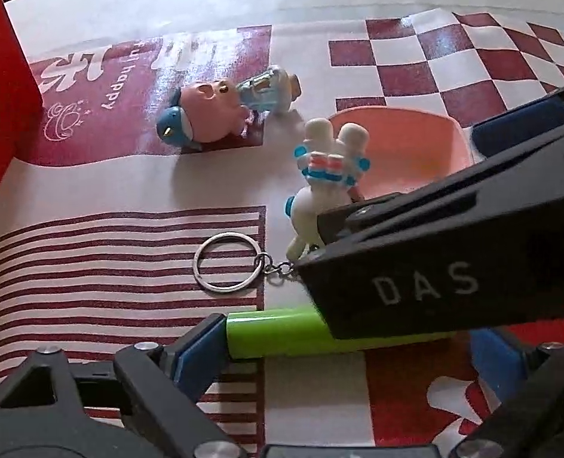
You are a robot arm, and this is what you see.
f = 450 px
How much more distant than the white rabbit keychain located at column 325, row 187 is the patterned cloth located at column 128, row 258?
Around 2.5 cm deeper.
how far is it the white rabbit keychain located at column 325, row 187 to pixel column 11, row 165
About 19.9 cm.
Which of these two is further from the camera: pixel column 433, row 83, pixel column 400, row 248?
The more distant is pixel column 433, row 83.
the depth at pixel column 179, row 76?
It's roughly 26.7 cm from the lens.
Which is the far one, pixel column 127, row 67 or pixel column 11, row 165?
It would be pixel column 127, row 67.
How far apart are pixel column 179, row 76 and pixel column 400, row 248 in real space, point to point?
Somewhere around 23.4 cm.
